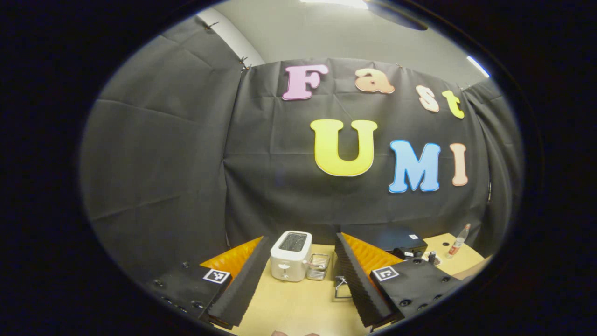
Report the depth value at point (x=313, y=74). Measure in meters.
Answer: About 0.760 m.
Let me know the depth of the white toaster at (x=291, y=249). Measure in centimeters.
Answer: The white toaster at (x=291, y=249) sits about 47.3 cm away.
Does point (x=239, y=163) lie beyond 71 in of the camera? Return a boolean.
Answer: false
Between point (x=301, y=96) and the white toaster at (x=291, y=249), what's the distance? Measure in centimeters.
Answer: Close to 88.2 cm.
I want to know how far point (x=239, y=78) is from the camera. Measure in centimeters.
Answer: Somewhere near 78.8 cm.
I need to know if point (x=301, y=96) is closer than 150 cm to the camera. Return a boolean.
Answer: true
